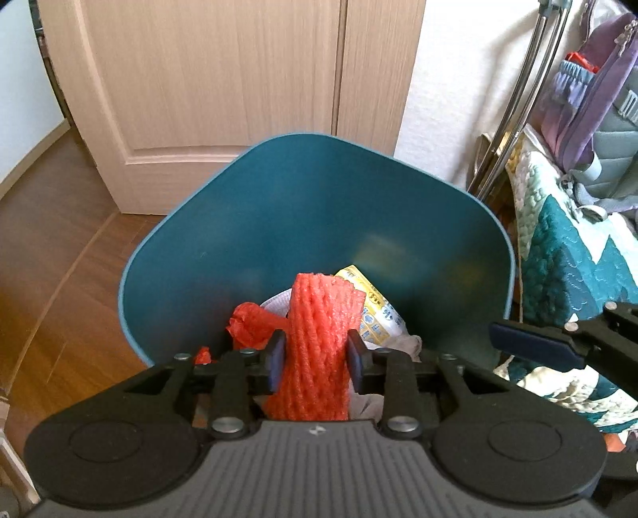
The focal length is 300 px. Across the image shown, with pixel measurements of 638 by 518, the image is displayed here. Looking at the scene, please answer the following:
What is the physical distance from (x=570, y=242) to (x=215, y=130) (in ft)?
2.15

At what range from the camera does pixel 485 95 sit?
0.46 metres

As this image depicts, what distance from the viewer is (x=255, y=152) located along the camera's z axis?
23.3cm

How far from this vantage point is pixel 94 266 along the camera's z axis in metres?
0.69

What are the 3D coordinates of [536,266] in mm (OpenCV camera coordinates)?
(292, 1, 320)

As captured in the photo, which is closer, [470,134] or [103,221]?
[470,134]

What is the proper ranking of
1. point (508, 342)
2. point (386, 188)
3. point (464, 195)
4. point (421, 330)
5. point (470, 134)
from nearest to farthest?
point (508, 342) < point (464, 195) < point (386, 188) < point (421, 330) < point (470, 134)

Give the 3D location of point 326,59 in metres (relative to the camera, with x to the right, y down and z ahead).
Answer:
(0.017, -0.344, 0.412)

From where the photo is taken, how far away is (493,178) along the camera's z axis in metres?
0.48

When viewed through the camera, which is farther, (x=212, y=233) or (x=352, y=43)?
(x=352, y=43)

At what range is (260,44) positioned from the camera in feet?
1.29

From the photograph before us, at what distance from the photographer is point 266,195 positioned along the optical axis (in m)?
0.27

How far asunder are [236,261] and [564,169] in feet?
1.74

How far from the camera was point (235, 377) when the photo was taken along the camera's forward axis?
0.09 m

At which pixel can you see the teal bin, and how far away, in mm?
[319, 223], 319 mm

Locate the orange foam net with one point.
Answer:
(319, 351)

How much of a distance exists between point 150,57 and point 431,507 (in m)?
0.66

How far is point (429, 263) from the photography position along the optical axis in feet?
0.90

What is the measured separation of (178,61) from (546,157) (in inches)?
27.19
